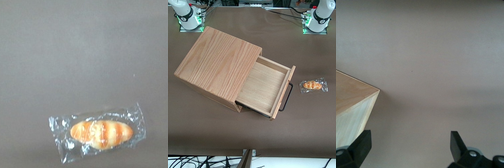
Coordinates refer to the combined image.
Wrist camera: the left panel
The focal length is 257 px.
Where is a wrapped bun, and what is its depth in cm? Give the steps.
Position in the image: (100, 133)
Opposite edges: (71, 135), (132, 135)
Size in pixels = 132 - 71 = 61 px
Physical size ≈ 13.4 cm
Distance from the camera = focal length * physical size / size in pixels = 257 * 13.4 / 61 = 56.5 cm
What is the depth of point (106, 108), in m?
0.563
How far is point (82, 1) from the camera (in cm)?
53.5
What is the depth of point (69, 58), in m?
0.550
